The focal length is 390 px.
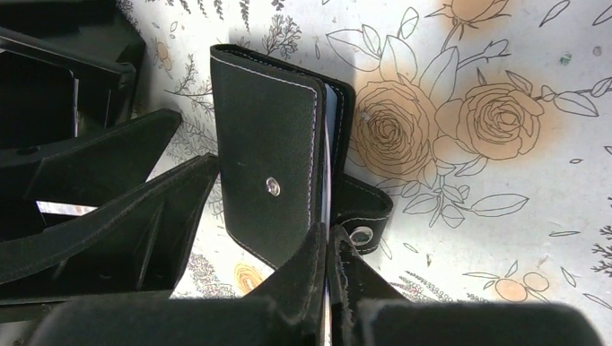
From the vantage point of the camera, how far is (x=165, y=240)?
213mm

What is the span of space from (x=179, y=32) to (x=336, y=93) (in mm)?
115

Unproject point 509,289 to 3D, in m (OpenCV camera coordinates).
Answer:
(0.078, 0.045, 0.143)

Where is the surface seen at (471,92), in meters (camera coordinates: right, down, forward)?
(0.055, -0.027, 0.125)

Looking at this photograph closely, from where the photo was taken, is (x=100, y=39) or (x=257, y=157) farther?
(x=100, y=39)

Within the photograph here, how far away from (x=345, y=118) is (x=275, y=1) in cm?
5.8

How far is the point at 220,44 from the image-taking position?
0.19 metres

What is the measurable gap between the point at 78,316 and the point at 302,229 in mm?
144

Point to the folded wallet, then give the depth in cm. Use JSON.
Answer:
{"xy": [271, 162], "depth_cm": 17.5}

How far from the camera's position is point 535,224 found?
12.7 centimetres

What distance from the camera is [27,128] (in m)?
0.28

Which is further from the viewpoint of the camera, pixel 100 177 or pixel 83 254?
pixel 100 177

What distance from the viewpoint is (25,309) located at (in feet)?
0.57

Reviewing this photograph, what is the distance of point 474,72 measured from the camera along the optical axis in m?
0.12

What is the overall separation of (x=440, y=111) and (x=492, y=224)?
0.150 feet

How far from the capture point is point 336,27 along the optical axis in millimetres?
150

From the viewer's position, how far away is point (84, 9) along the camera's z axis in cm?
22.8

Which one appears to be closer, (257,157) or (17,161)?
(257,157)
